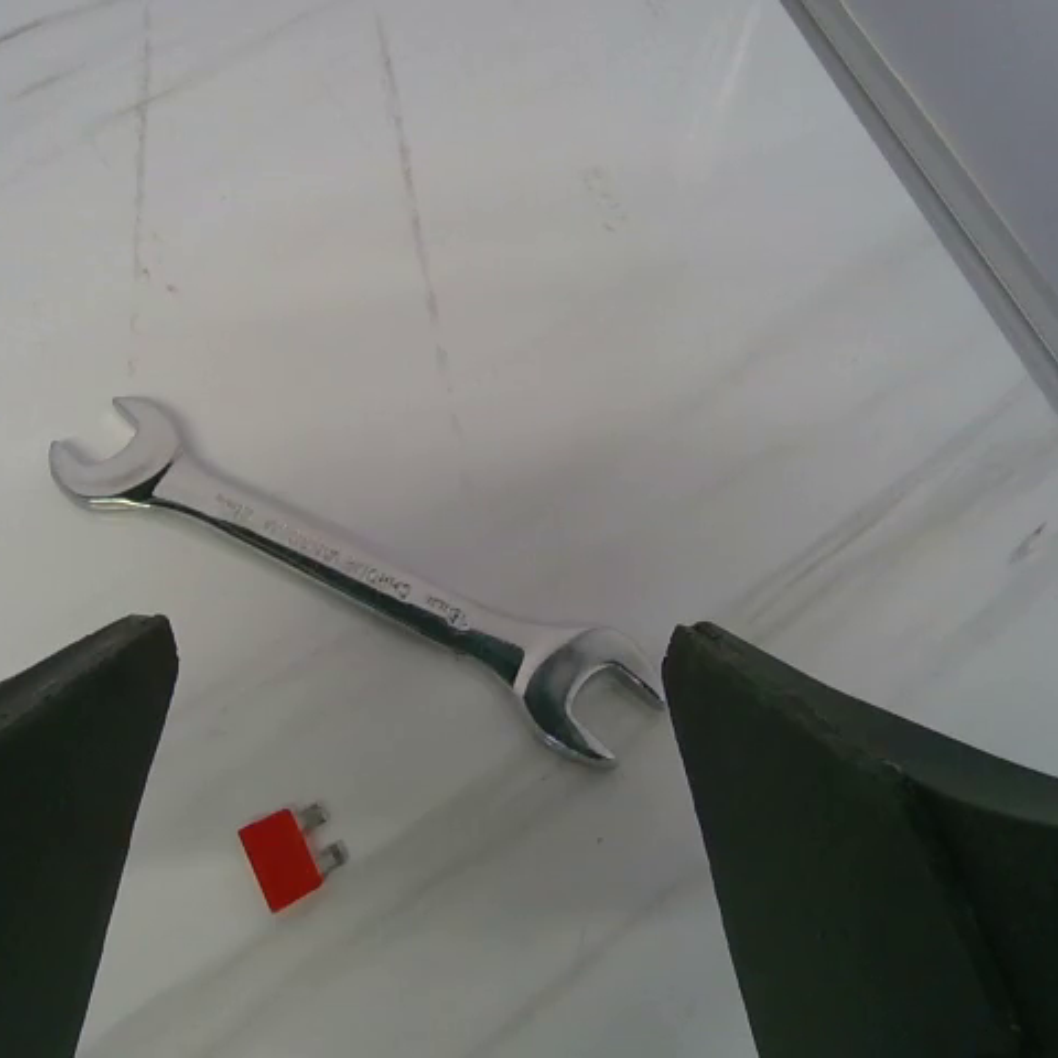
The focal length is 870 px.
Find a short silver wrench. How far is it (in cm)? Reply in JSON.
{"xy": [353, 578], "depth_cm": 22.0}
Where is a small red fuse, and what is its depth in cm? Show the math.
Location: (283, 858)
Edge pixels: (274, 813), (313, 892)
Size in the image = √((313 − 274)² + (892 − 813)²) = 88 px
Physical size ≈ 1.9 cm
Depth = focal length × physical size ÷ size in the image = 870 × 1.9 ÷ 88 = 18.8 cm
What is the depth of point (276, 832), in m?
0.191
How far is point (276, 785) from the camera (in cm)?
19.8
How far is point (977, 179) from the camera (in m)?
0.304
